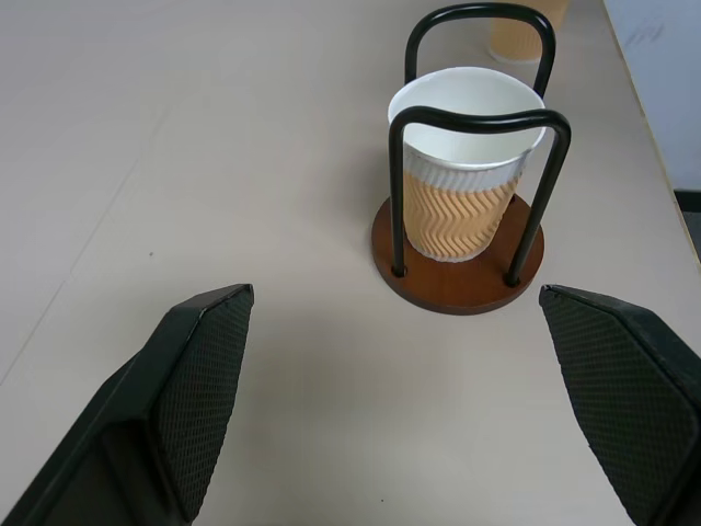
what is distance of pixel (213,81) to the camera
Approx. 15.3 inches.
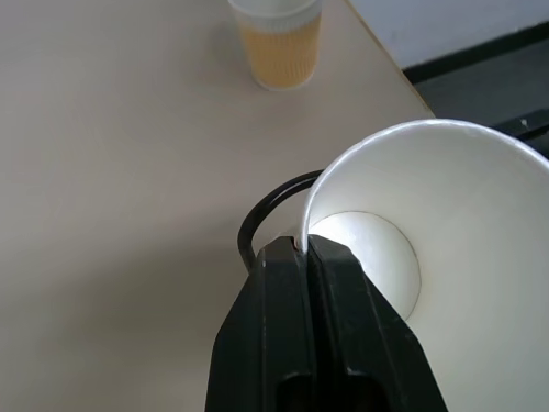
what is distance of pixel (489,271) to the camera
Approx. 5.1 inches.
